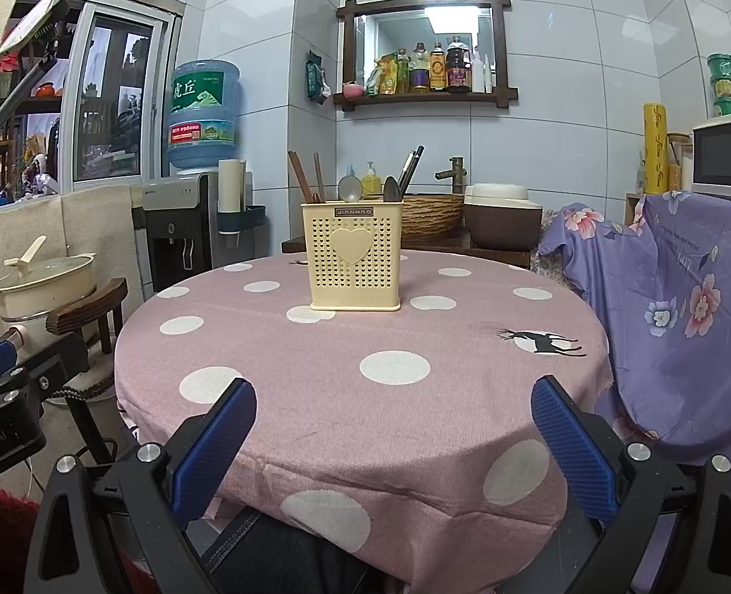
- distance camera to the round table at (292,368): 34.8 centimetres
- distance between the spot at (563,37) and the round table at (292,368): 158.3 centimetres
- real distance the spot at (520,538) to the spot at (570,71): 154.8 centimetres
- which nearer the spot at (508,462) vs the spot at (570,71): the spot at (508,462)
